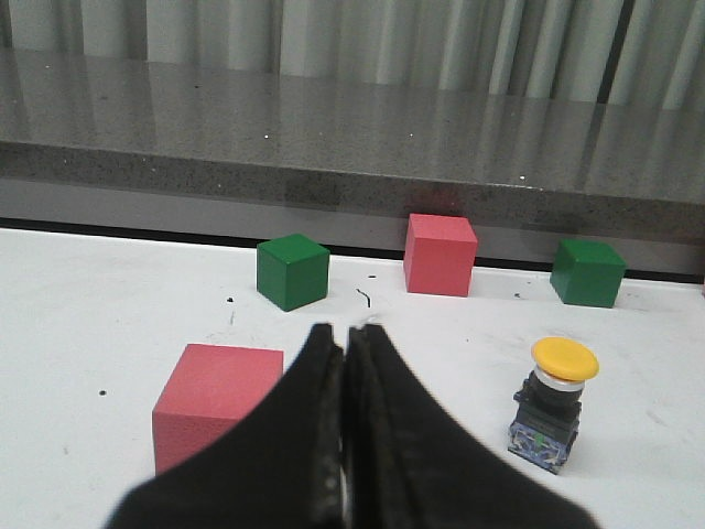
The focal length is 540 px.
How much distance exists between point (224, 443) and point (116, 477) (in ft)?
0.934

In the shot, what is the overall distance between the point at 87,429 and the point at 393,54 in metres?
0.946

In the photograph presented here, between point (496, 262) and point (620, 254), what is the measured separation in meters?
0.130

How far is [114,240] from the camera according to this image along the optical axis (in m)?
0.573

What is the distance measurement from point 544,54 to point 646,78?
0.219 m

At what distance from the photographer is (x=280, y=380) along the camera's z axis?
9.0 cm

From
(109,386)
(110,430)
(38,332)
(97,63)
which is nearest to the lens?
(110,430)

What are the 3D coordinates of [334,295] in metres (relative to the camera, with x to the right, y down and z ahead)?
(-0.018, 0.053, 0.508)

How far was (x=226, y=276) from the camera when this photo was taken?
1.719ft

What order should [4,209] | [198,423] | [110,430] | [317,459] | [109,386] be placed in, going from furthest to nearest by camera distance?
[4,209], [109,386], [110,430], [198,423], [317,459]

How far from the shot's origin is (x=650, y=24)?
3.506 feet

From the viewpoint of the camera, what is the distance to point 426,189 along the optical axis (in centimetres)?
55.6

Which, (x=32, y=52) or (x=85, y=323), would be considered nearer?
(x=85, y=323)

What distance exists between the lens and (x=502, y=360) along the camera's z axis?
0.436m

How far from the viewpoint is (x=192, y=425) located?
27.3 centimetres

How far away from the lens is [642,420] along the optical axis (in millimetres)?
385

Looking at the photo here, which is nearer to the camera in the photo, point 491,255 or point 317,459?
point 317,459

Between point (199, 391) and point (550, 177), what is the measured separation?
451mm

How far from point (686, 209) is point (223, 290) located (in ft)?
1.544

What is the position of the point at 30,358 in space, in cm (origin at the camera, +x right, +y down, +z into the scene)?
(-23.2, 8.5, 39.1)

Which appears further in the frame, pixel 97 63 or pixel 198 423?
pixel 97 63

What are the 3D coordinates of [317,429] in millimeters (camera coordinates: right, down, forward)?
(-5, 25, 72)

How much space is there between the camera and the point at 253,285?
51.1 cm
